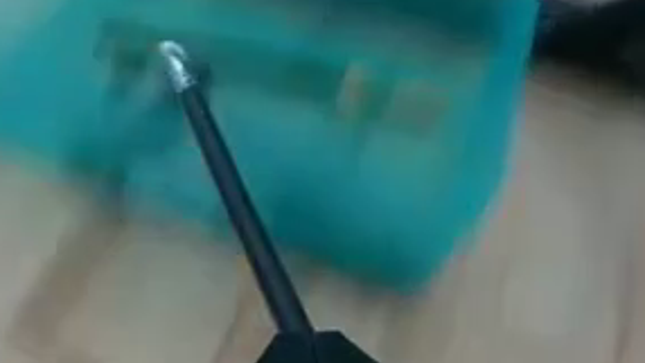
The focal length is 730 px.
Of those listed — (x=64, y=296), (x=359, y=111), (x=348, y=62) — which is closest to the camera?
(x=64, y=296)

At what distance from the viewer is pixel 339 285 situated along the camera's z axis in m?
0.30

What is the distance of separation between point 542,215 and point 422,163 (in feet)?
0.20

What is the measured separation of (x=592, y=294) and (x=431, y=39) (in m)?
0.17

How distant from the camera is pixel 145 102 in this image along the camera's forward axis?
282mm

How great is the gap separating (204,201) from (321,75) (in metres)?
0.12

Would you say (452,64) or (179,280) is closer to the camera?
(179,280)

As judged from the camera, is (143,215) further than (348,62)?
No

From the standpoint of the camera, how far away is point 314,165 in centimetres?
26.8

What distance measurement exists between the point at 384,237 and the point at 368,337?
3.9 cm

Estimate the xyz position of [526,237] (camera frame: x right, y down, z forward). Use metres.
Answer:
(0.090, 0.026, 0.338)

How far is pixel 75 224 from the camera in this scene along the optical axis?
292 mm

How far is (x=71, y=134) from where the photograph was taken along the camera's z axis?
29.7 centimetres

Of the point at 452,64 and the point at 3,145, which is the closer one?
the point at 3,145

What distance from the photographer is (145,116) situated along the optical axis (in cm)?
28.1

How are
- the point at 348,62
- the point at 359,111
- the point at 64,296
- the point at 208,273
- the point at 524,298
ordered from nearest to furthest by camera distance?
1. the point at 64,296
2. the point at 208,273
3. the point at 524,298
4. the point at 359,111
5. the point at 348,62

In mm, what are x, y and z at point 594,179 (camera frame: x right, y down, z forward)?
(133, 0, 377)

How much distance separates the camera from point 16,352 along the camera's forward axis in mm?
246

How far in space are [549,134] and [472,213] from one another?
149mm

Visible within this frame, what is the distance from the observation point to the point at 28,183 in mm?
302

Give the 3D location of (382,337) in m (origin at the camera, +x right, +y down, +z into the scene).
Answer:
(0.023, 0.061, 0.284)

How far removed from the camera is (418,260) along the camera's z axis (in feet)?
0.93

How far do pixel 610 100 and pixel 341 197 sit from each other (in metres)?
0.22
